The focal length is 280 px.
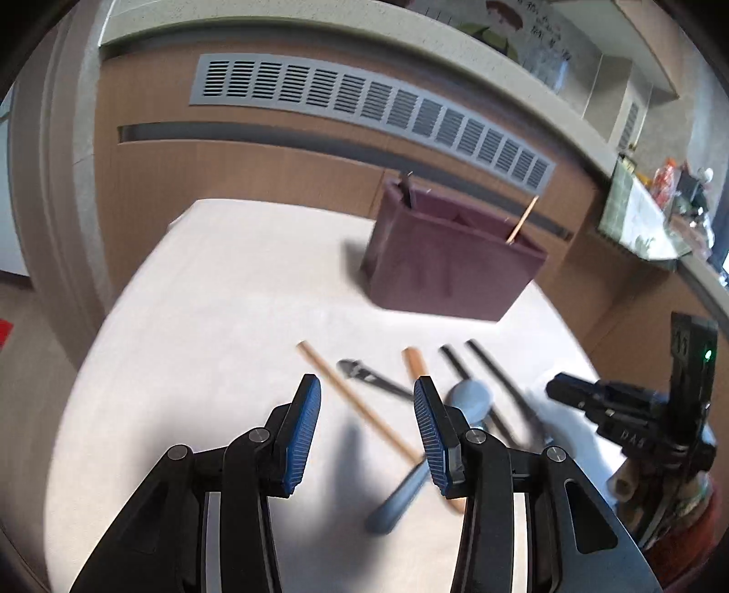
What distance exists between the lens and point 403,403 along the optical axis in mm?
199

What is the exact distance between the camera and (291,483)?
66 millimetres

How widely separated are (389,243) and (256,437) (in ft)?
0.65

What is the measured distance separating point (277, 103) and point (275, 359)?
32.3 cm

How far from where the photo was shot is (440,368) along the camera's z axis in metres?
0.24

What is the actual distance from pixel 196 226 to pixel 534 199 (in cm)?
53.9

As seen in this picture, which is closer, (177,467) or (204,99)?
(177,467)

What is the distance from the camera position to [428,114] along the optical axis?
31.7 cm

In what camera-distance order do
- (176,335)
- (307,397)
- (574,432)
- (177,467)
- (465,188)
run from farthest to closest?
(465,188) → (574,432) → (176,335) → (307,397) → (177,467)

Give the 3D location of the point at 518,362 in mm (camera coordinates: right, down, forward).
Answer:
(170, 60, 275)

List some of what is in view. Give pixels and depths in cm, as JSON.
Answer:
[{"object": "white table", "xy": [218, 319], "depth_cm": 20.3}, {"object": "wooden chopstick", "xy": [355, 401], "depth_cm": 18.9}]

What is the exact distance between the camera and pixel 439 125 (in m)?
0.33

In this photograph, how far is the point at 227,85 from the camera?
0.25 m

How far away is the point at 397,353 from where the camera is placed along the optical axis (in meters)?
0.24

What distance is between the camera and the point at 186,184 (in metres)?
0.33

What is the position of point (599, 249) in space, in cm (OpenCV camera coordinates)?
(58.6, -14.7, 51.0)

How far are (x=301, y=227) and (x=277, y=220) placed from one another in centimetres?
3.5

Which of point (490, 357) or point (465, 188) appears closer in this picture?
point (490, 357)
